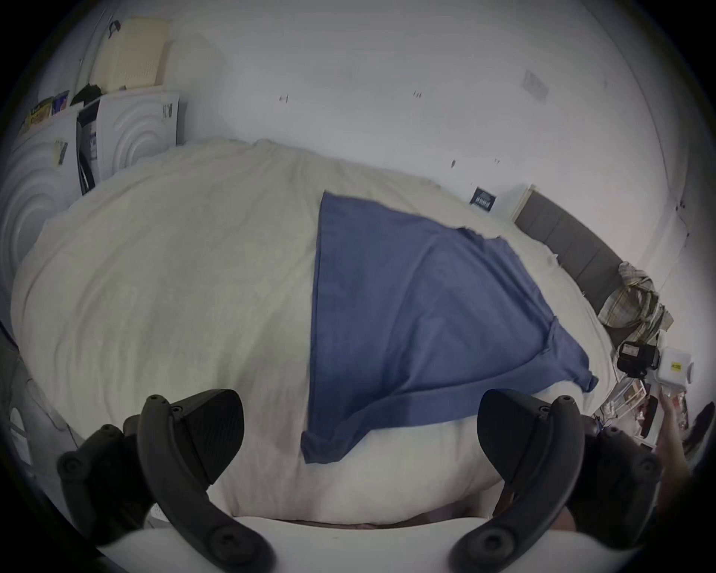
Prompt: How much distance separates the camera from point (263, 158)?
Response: 23.0 inches

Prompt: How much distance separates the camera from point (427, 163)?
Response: 39.8 inches

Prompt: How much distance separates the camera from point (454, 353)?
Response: 9.5 inches

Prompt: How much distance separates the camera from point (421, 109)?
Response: 31.7 inches

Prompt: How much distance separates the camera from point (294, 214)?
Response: 13.8 inches

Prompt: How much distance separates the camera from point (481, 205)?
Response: 46.1 inches

